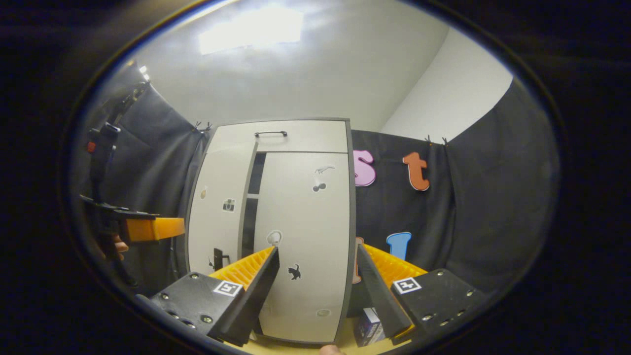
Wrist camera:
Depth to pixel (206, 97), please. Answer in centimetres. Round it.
117

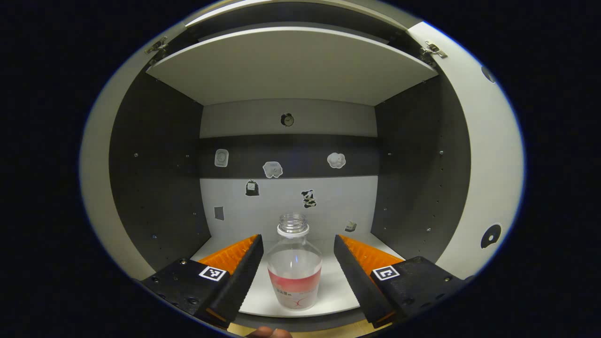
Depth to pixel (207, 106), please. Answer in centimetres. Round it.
32

